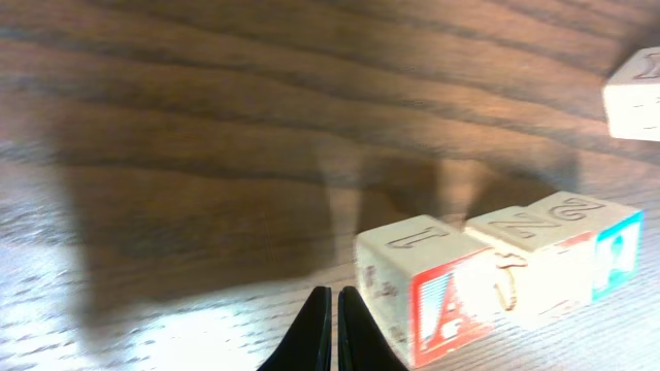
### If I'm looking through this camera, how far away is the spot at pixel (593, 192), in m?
0.163 m, roughly.

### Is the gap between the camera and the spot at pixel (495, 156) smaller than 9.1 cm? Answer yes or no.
No.

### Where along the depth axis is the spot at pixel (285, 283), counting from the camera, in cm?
Around 10.3 cm.

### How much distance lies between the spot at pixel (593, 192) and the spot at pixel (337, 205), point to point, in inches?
Around 5.5 in.

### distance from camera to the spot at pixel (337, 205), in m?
The camera is 0.105 m from the spot at pixel (337, 205).

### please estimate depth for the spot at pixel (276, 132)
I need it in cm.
It's about 9.1 cm away.

